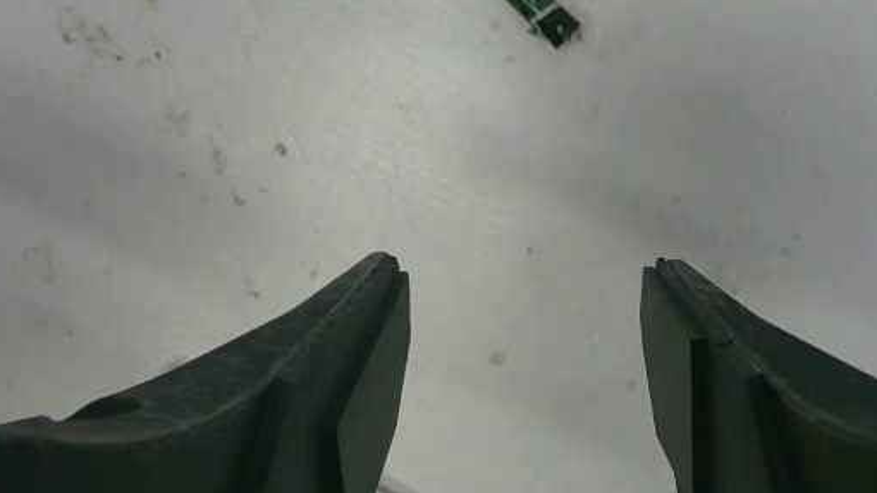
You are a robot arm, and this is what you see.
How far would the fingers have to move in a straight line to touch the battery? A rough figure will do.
79mm

